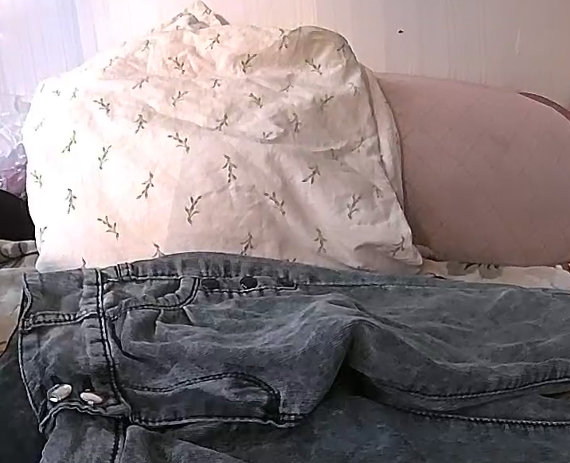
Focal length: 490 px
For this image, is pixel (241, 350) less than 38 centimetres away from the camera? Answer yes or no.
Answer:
Yes.
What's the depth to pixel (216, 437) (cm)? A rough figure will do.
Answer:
26 centimetres.
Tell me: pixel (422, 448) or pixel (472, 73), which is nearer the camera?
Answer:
Pixel (422, 448).
